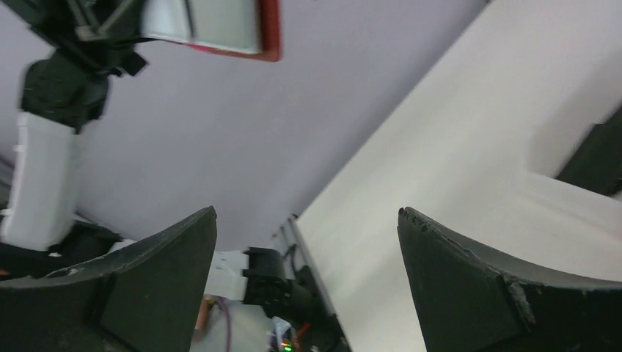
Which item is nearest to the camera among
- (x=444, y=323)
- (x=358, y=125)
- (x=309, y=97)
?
(x=444, y=323)

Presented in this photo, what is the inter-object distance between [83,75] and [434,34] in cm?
73.4

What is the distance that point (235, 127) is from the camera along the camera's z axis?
2.397ft

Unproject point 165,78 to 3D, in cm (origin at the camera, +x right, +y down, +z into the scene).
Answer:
(-30.1, -20.8, 66.0)

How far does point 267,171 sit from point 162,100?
0.280m

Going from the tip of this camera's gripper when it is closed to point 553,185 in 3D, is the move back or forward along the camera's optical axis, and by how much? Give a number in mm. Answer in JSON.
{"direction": "forward", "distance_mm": 178}

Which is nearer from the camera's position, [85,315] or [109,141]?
[85,315]

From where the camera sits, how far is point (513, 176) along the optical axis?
41.7 cm

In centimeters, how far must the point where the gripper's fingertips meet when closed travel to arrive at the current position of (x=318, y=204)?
61.8

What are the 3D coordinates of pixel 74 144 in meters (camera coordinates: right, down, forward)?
(-0.269, -0.038, 0.359)

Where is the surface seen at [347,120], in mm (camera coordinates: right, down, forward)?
(94, -141, 788)

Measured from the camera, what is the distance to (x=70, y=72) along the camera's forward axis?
12.76 inches

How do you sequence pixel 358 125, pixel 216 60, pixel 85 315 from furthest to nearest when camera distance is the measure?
pixel 358 125, pixel 216 60, pixel 85 315

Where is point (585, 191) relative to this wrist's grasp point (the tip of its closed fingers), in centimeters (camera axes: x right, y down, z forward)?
(26.4, -0.3, 14.8)

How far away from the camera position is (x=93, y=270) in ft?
0.250

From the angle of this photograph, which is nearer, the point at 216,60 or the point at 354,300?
the point at 354,300

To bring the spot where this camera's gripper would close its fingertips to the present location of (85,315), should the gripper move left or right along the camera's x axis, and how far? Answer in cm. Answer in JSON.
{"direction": "left", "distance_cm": 4.3}

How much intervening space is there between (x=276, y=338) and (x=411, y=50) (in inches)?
27.59

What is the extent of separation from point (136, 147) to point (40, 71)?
393 mm

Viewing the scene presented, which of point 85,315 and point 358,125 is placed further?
point 358,125

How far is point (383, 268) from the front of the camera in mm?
493

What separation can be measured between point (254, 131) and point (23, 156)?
1.458 ft

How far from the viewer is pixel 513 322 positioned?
0.212 ft

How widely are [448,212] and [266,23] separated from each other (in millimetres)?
391

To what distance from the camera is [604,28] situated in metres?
0.452

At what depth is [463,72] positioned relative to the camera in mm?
646

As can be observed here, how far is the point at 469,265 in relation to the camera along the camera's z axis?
8.2 centimetres
